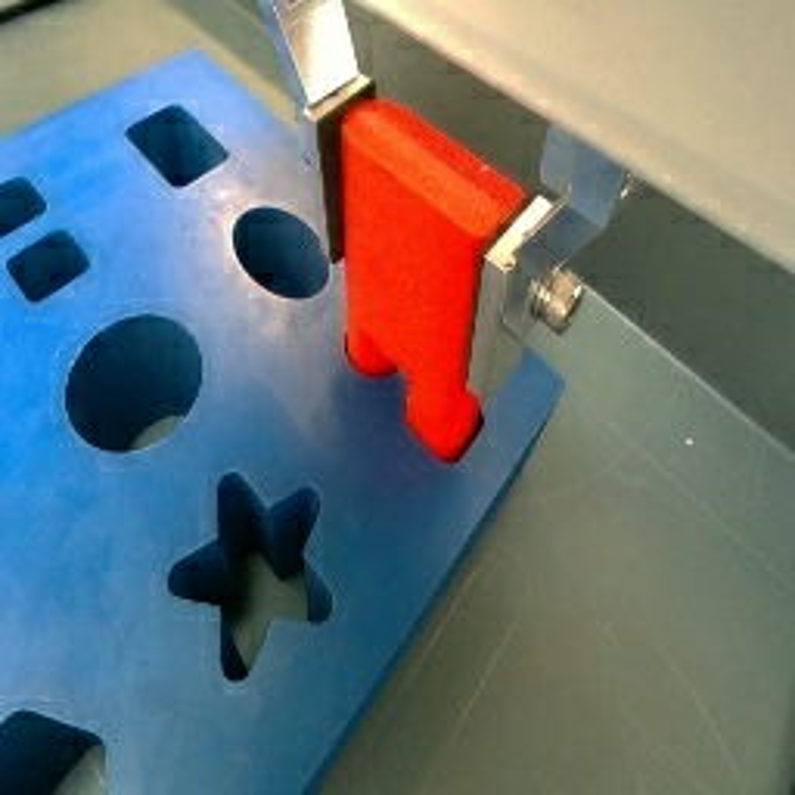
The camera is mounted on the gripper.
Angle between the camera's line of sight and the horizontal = 54 deg
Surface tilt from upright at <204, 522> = 89 deg
